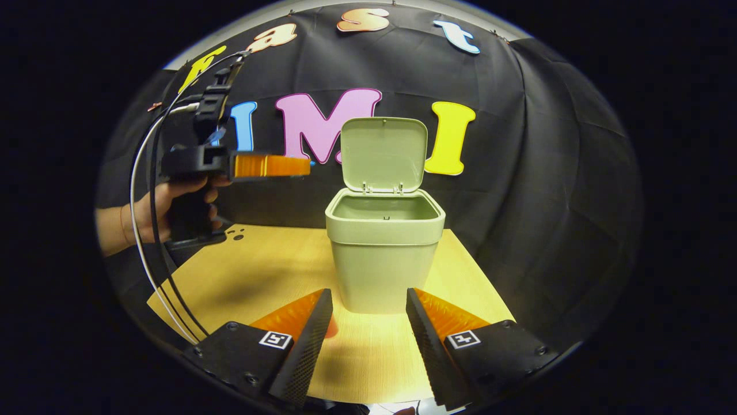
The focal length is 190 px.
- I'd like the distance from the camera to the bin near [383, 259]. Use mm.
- The bin near [383, 259] sits 296 mm from the camera.
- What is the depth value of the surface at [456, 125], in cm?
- The distance between the lens and the surface at [456, 125] is 50.3 cm.
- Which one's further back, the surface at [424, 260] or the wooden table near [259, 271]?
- Of the surface at [424, 260] and the wooden table near [259, 271], the more remote from the camera is the wooden table near [259, 271].
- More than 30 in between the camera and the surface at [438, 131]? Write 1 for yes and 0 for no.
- 0
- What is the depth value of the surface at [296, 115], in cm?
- The surface at [296, 115] is at a depth of 49.5 cm.
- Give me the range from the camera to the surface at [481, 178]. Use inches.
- From where the picture was taken, the surface at [481, 178] is about 24.1 in away.
